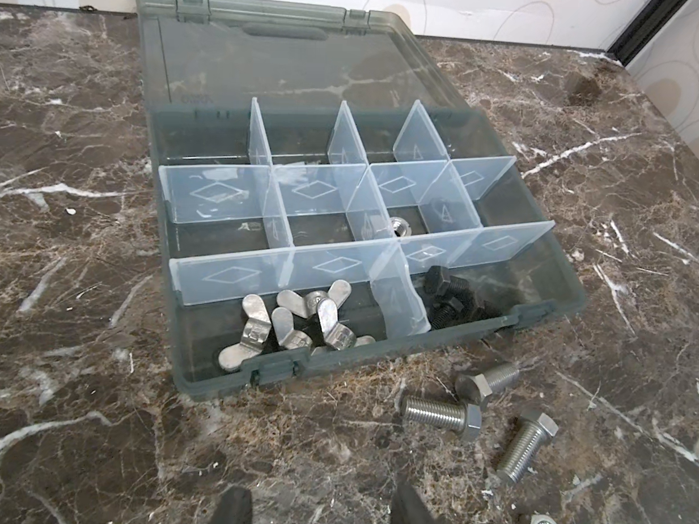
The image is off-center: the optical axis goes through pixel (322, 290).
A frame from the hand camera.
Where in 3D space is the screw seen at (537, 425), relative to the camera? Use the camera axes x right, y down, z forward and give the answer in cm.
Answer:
(15.1, 8.7, 26.5)
